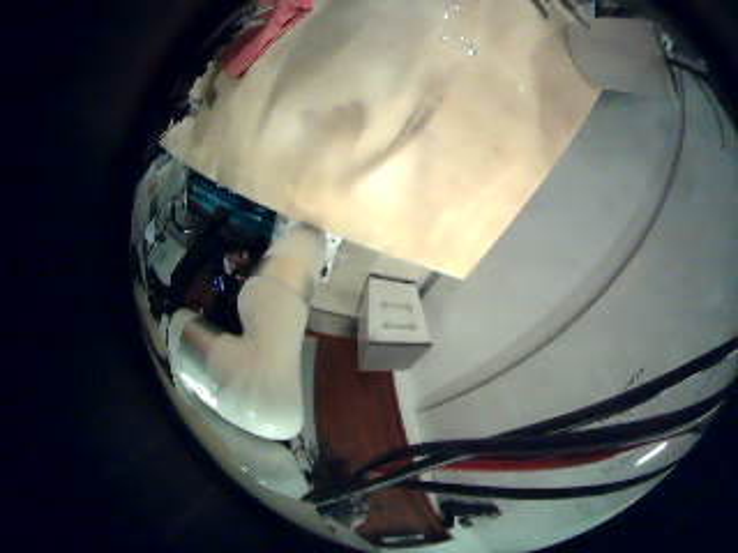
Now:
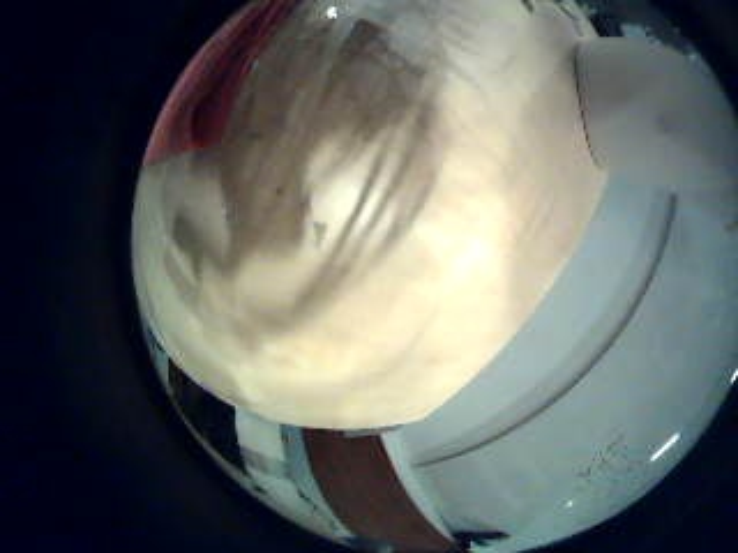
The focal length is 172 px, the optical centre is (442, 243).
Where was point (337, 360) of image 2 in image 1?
[453, 114]
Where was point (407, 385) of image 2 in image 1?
[476, 175]
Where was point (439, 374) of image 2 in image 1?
[497, 177]
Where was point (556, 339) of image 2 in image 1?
[577, 259]
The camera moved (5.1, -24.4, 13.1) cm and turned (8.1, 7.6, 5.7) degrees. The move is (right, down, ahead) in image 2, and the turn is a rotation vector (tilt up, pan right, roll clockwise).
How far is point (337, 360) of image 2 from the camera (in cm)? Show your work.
In image 1: (453, 114)
Lens distortion: too large to triangulate
Depth by eye ~ 10.5 cm
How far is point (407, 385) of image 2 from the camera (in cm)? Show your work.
In image 1: (476, 175)
Lens distortion: too large to triangulate
Depth by eye ~ 16.4 cm
